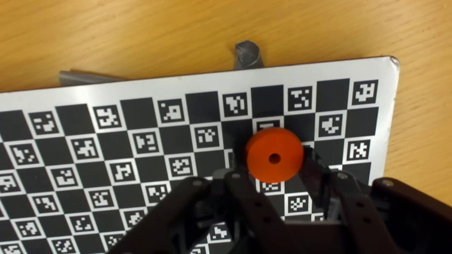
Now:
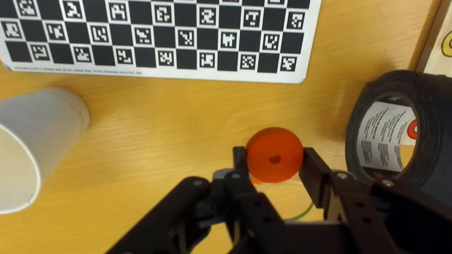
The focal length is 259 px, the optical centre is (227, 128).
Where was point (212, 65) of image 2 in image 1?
out of view
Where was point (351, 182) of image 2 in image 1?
on the gripper
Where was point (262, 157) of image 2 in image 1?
moved
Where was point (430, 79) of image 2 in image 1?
out of view
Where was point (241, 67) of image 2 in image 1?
out of view
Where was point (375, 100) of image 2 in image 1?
out of view
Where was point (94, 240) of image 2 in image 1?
out of view
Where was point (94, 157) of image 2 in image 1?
out of view
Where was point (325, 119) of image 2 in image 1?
out of view
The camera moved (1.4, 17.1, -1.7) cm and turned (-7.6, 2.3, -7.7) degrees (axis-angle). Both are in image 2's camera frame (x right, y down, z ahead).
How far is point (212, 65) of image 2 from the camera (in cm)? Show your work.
Match in image 1: out of view, so can't triangulate
Depth: about 25.6 cm
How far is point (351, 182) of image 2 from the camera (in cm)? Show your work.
Match in image 1: it moves with the camera, so can't triangulate
Depth: about 12.2 cm
